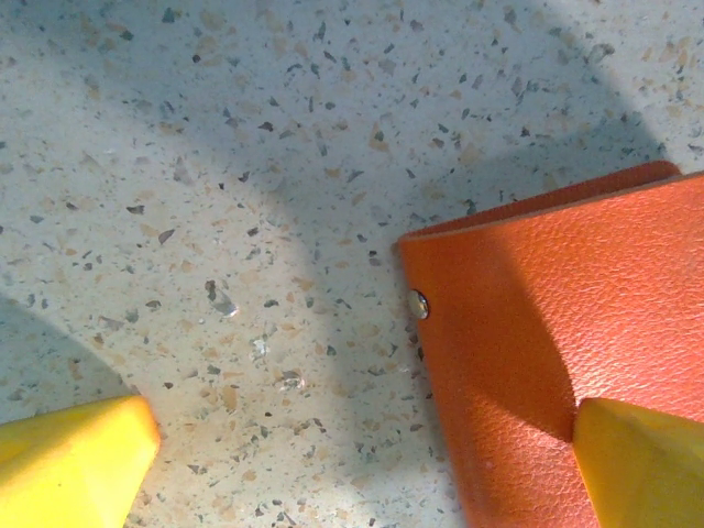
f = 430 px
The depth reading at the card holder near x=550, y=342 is 9 cm.
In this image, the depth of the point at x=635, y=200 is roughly 8 cm.
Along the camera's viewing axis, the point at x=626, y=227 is 8 cm out.
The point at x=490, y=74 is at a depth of 9 cm.
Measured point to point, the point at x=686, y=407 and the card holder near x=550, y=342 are 4 cm apart.
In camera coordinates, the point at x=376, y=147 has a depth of 9 cm.
